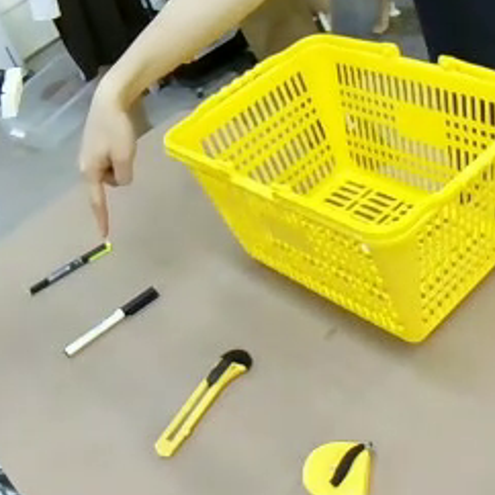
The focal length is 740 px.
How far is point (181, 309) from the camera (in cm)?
88.1
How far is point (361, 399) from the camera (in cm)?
72.0
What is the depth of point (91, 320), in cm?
91.5
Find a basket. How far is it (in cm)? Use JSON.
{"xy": [365, 168], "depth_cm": 95.4}
